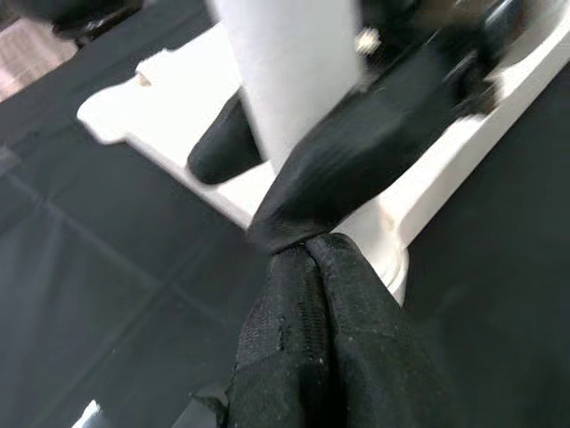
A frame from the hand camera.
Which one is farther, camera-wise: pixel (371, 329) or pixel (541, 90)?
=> pixel (541, 90)
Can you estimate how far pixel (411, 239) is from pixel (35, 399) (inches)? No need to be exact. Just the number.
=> 9
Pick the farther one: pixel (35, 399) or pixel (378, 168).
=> pixel (35, 399)
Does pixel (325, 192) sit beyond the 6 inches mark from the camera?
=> Nope
